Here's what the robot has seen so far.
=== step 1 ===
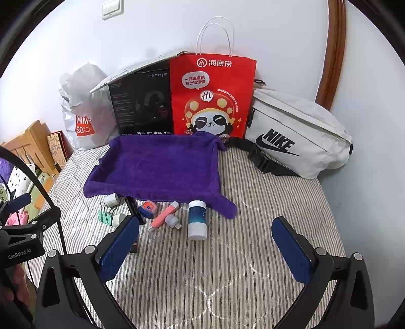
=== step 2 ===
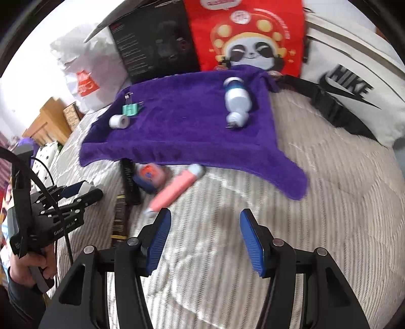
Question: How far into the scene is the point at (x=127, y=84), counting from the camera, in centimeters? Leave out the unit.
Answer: 36.8

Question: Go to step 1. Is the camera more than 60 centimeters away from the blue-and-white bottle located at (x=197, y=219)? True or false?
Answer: False

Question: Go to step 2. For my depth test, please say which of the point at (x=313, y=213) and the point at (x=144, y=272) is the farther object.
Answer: point at (x=313, y=213)

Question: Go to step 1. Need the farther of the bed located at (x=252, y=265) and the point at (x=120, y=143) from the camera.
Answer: point at (x=120, y=143)

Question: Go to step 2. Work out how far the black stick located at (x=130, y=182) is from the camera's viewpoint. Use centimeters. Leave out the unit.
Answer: 18.9

